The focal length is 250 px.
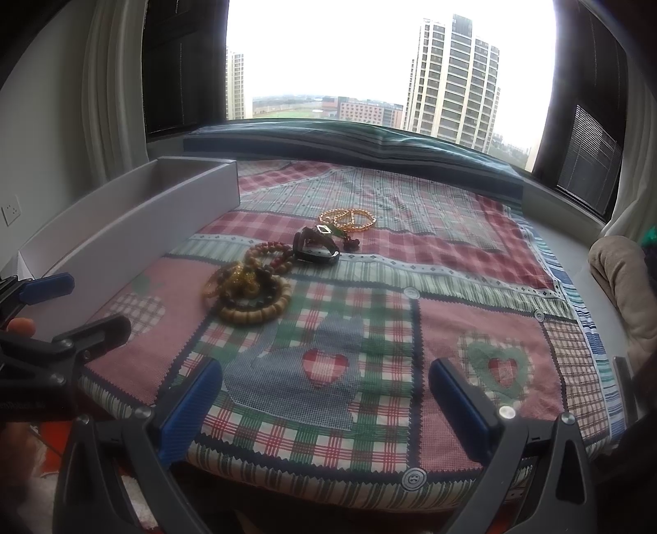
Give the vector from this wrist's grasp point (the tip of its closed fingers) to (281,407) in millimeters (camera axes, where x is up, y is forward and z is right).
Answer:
(-76, 80, -40)

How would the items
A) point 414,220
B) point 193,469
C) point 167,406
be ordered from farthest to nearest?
1. point 414,220
2. point 193,469
3. point 167,406

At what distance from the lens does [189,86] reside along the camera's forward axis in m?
0.687

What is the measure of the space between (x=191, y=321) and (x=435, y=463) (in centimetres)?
30.5

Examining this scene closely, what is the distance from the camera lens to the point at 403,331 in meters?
0.281

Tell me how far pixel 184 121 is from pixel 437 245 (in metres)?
1.092

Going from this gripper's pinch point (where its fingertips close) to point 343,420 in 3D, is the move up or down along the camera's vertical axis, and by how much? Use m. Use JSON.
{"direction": "down", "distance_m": 0.087}

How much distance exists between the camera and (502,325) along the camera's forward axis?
0.959 ft

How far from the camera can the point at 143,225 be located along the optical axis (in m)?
0.302

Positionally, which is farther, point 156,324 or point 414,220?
point 414,220

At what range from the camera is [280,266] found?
34.8cm

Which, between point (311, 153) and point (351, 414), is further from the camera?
point (311, 153)

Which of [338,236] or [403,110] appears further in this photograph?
[403,110]

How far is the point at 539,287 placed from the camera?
1.183 ft

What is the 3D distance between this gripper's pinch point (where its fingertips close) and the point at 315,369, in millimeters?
122

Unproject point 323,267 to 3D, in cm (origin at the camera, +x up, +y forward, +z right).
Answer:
(2.3, 36.4, -0.1)

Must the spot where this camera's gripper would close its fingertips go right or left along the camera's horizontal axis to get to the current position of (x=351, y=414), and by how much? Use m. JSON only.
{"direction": "right", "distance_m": 0.024}

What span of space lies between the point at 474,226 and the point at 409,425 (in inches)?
19.25

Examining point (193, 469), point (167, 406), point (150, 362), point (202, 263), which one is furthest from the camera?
point (202, 263)

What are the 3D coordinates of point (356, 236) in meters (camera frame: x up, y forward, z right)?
(0.081, 0.432, 0.055)

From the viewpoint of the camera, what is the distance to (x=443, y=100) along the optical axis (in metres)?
0.628

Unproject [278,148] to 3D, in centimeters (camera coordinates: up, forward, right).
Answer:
(42.5, 70.2, -14.3)

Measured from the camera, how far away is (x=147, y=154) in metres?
0.703

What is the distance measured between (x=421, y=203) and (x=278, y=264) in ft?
1.322

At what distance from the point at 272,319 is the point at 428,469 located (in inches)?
9.18

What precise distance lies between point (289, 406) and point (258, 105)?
3.199 ft

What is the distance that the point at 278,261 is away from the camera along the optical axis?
1.184ft
